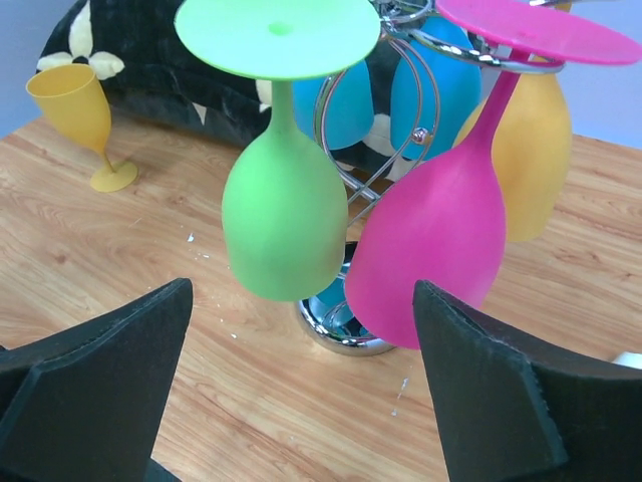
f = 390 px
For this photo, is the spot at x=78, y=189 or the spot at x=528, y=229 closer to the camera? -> spot at x=528, y=229
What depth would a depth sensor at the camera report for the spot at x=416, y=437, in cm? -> 36.5
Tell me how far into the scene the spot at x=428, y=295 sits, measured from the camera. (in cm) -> 13.2
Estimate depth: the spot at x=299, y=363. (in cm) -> 41.7
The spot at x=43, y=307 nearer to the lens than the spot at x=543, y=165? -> no
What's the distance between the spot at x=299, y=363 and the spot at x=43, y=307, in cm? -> 32.6
